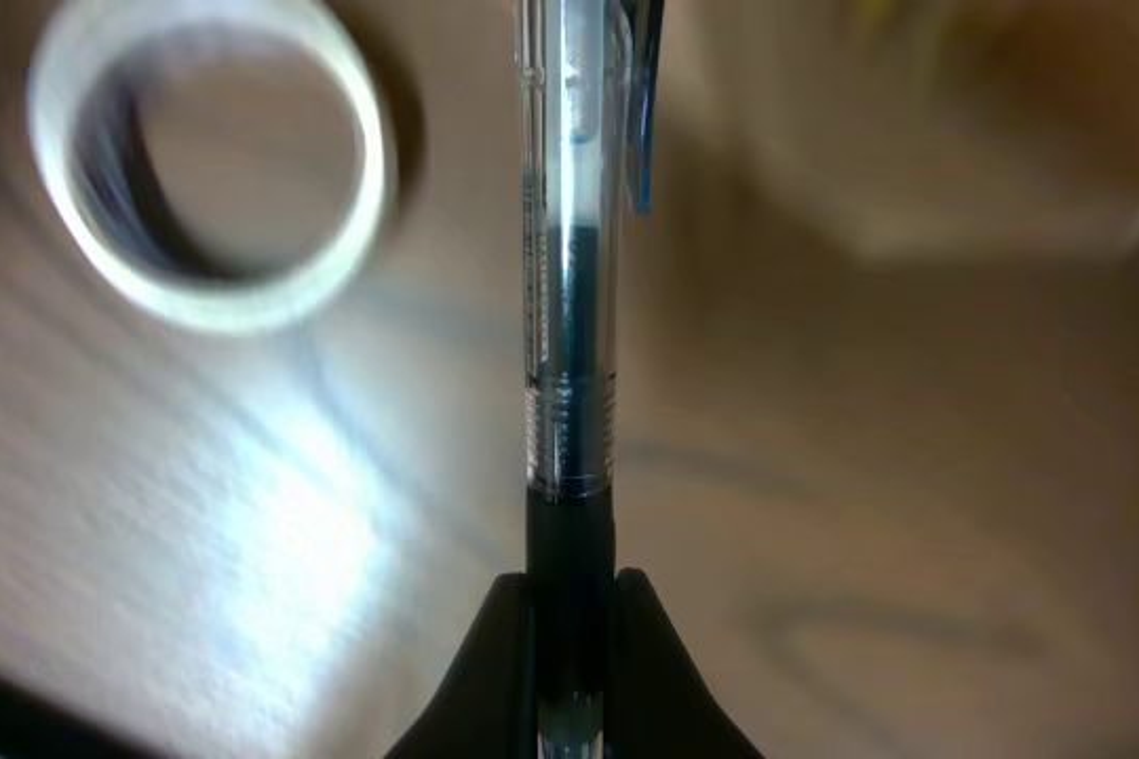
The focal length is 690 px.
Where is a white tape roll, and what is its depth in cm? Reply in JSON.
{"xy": [108, 34], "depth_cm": 20.1}
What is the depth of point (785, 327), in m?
0.226
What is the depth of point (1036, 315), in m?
0.230
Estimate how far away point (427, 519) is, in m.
0.230
